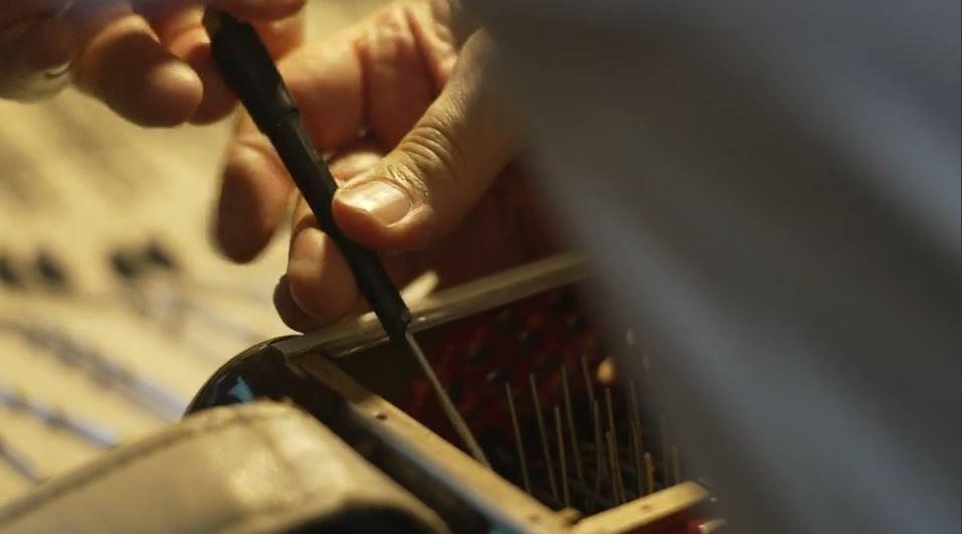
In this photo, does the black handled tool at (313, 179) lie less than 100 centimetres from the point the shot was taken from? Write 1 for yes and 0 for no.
1
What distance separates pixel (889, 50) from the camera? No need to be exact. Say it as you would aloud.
Thirty-four centimetres.
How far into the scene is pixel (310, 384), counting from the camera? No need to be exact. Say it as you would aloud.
Forty-three centimetres.
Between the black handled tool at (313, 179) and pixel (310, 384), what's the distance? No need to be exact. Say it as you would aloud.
Seven centimetres.
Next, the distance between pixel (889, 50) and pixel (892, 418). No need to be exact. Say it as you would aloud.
Seven centimetres.
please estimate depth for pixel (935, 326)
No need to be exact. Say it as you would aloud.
Thirty-three centimetres.
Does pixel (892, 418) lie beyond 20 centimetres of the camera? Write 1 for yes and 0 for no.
1
